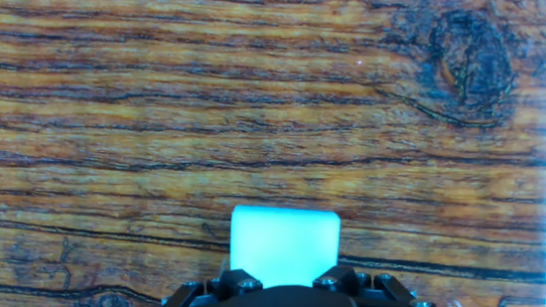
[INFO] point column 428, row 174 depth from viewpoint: 31.3 centimeters
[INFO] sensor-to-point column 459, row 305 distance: 31.3 centimeters
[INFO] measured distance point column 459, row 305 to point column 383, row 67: 17.7 centimeters
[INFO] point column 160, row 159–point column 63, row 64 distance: 9.3 centimeters
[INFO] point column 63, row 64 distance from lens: 31.6 centimeters
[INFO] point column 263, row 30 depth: 31.4 centimeters
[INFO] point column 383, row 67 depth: 31.3 centimeters
